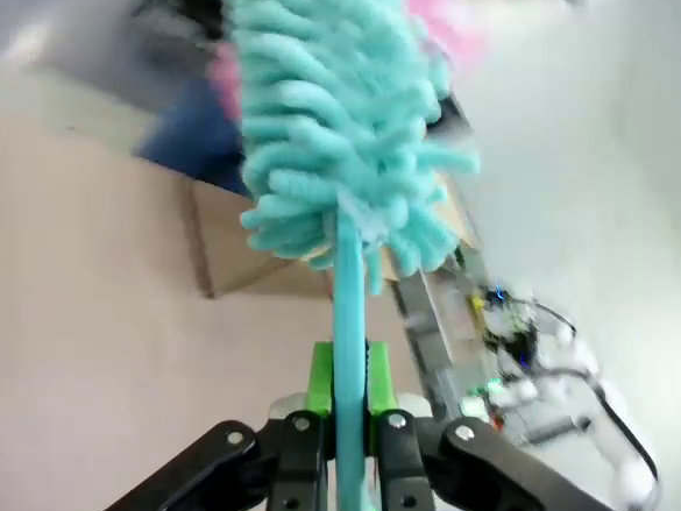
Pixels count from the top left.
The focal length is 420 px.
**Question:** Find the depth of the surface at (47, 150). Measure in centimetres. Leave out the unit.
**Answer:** 45.3

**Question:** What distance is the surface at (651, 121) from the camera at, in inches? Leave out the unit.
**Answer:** 102.8

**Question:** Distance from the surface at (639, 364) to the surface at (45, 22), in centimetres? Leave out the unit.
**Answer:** 455.1

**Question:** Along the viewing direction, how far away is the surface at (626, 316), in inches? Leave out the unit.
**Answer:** 118.9

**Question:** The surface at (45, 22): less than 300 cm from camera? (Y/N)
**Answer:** Y

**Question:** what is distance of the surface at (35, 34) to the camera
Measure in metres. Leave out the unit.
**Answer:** 1.212

